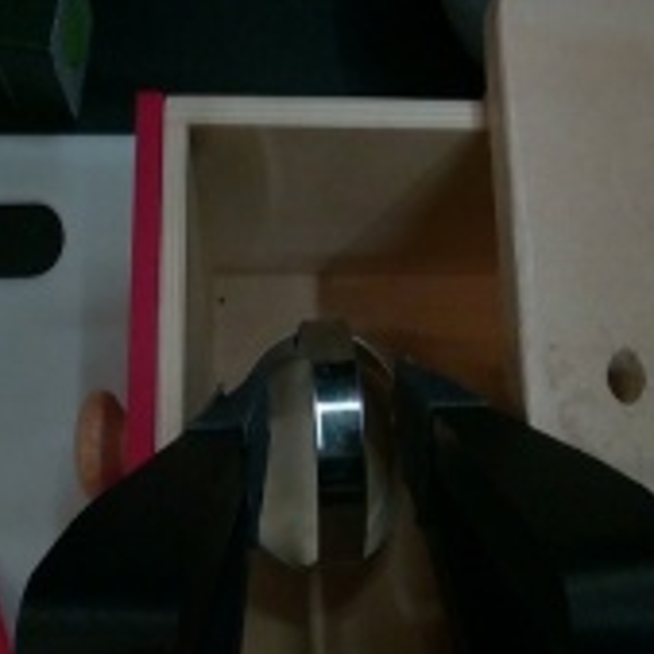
What's the camera's distance to the point at (570, 249) (m)? A rough figure will do. Return JSON.
Answer:
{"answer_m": 0.12}
Please give distance of the point at (594, 106) from the wooden box at (640, 222). (in m) A rough figure will do. Return JSON.
Answer:
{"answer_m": 0.02}
Checking: how far is the point at (481, 462) from my camera right now (m)? A rough figure will do. Return JSON.
Answer:
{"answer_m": 0.10}
